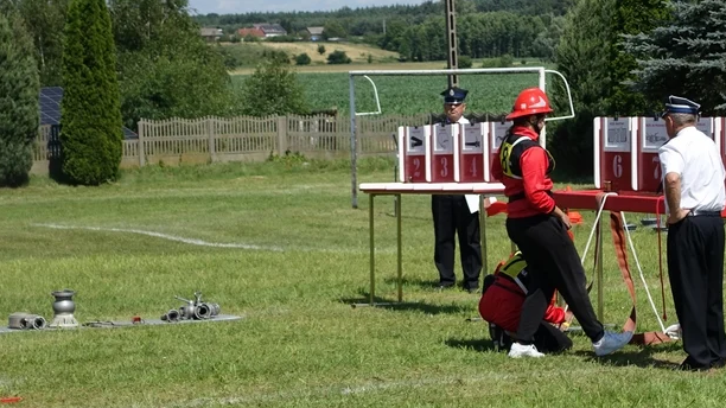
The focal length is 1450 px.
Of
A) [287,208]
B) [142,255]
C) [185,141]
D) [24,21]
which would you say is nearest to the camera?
[142,255]

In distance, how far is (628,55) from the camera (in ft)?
134

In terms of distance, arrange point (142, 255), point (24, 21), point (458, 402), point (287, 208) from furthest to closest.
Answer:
1. point (24, 21)
2. point (287, 208)
3. point (142, 255)
4. point (458, 402)

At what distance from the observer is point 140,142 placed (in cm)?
4748

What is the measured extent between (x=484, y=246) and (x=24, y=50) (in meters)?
43.4

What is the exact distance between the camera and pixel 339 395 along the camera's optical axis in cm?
938

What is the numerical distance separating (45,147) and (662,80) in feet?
64.5

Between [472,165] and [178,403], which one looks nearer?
[178,403]

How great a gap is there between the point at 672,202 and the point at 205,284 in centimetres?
931

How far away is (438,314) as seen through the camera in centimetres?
1401

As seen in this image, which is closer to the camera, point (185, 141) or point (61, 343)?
point (61, 343)

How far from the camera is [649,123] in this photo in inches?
433

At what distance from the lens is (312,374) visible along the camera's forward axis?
1049 cm

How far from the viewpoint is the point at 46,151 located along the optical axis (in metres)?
45.8

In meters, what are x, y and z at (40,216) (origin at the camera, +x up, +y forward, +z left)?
(-0.30, 34.54, 7.55)

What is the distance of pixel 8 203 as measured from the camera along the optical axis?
3977 cm

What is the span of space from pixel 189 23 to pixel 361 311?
61.0 m

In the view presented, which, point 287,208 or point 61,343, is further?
point 287,208

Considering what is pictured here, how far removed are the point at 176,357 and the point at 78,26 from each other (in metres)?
34.0

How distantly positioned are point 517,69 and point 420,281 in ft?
12.5

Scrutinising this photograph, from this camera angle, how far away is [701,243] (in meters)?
9.68

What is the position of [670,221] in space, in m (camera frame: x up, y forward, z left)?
(-0.12, 9.75, -2.08)

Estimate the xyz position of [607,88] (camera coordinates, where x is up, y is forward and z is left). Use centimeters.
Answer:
(342, 4270, -723)
